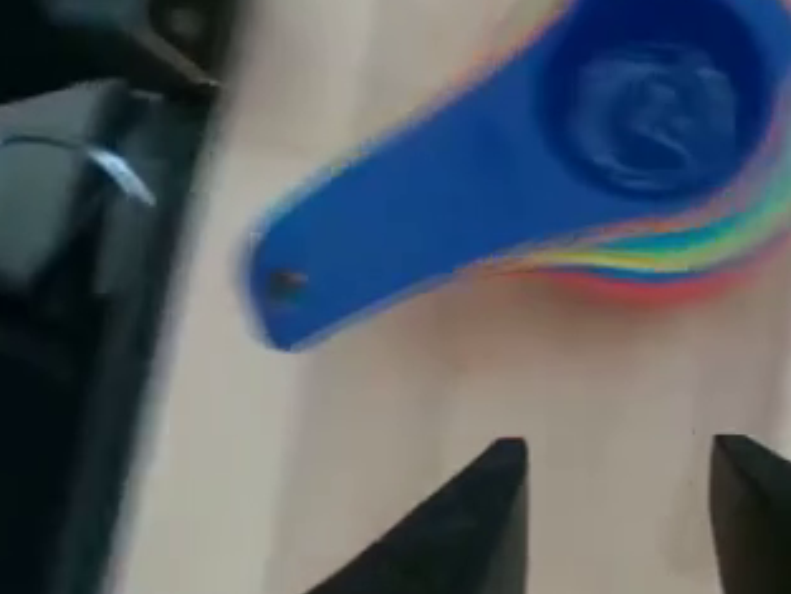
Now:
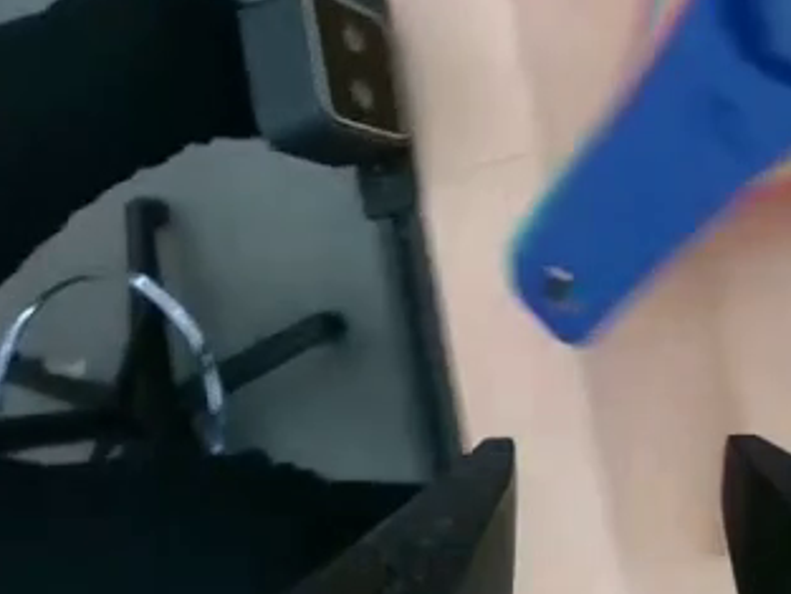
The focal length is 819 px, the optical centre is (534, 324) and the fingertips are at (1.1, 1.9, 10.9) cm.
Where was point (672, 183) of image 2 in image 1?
[434, 220]
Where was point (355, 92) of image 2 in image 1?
[178, 15]
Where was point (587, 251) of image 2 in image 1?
[331, 256]
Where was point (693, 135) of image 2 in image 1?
[471, 182]
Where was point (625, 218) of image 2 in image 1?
[377, 237]
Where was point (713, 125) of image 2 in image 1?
[495, 178]
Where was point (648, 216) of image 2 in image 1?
[399, 242]
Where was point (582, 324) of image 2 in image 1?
[301, 329]
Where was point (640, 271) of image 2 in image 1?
[378, 295]
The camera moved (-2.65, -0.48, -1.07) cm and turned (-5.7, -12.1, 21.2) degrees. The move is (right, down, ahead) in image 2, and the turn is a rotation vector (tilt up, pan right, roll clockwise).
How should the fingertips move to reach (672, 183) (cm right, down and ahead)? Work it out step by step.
In image 1: (434, 220)
Lens distortion: small
Without the rotation = (434, 220) rotated by (5.7, 12.1, -21.2) degrees = (557, 151)
Parallax in x = 557 − 672 = -115 px
Pixels from centre = 557 − 534 = 23 px
Depth = (focal length × move right − pixels from centre × move ahead) / parallax = (819 × (-2.65) − 23 × (-1.07)) / (-115) = (-2170.35 − (-24.61)) / (-115) = -2145.74 / (-115) = 18.7 cm
Right of the camera = (x − centre x) × depth / focal length = (672 − 534) × 18.7 / 819 = 3.2 cm
Down from the camera = (y − centre y) × depth / focal length = (183 − 324) × 18.7 / 819 = -3.2 cm
From the fingertips = (right, down, depth) − fingertips = (3.2, -3.2, 18.7) − (1.1, 1.9, 10.9) = (2.1, -5.1, 7.8) cm
Would the fingertips close on that exact spot? no
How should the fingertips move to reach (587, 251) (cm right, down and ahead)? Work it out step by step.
In image 1: (331, 256)
Lens distortion: small
Without the rotation = (331, 256) rotated by (5.7, 12.1, -21.2) degrees = (478, 224)
Parallax in x = 478 − 587 = -109 px
Pixels from centre = 478 − 534 = -56 px
Depth = (focal length × move right − pixels from centre × move ahead) / parallax = (819 × (-2.65) − (-56) × (-1.07)) / (-109) = (-2170.35 − 59.92) / (-109) = -2230.27 / (-109) = 20.5 cm
Right of the camera = (x − centre x) × depth / focal length = (587 − 534) × 20.5 / 819 = 1.3 cm
Down from the camera = (y − centre y) × depth / focal length = (251 − 324) × 20.5 / 819 = -1.8 cm
From the fingertips = (right, down, depth) − fingertips = (1.3, -1.8, 20.5) − (1.1, 1.9, 10.9) = (0.2, -3.7, 9.6) cm
Would the fingertips close on that exact spot? no
